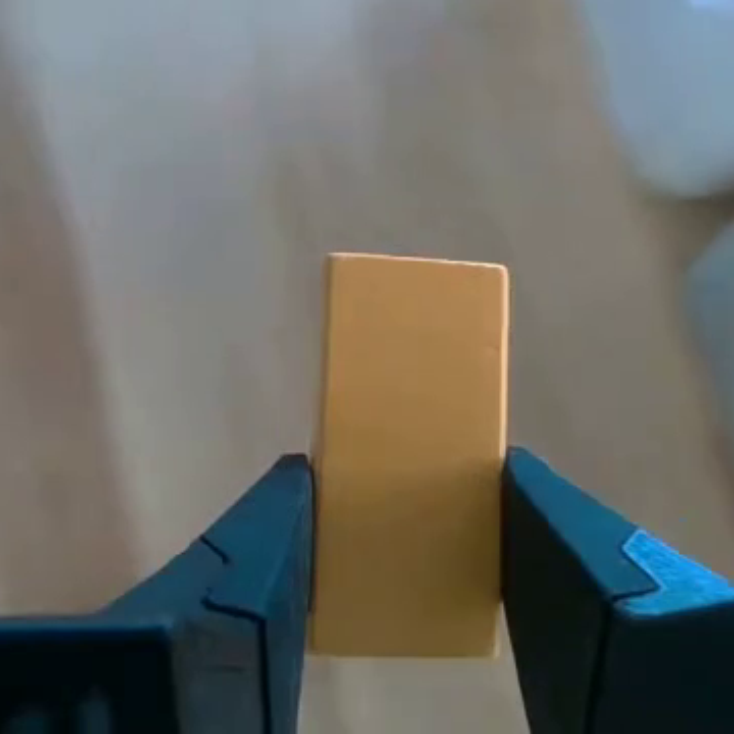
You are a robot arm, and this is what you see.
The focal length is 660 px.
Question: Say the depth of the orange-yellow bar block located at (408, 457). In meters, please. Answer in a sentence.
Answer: The range from the camera to the orange-yellow bar block located at (408, 457) is 0.096 m.

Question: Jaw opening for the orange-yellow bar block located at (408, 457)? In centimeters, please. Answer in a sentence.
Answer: The width of the orange-yellow bar block located at (408, 457) is 2.7 cm.

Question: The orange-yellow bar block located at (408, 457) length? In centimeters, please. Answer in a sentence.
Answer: In real life, the orange-yellow bar block located at (408, 457) is about 5.8 cm long.

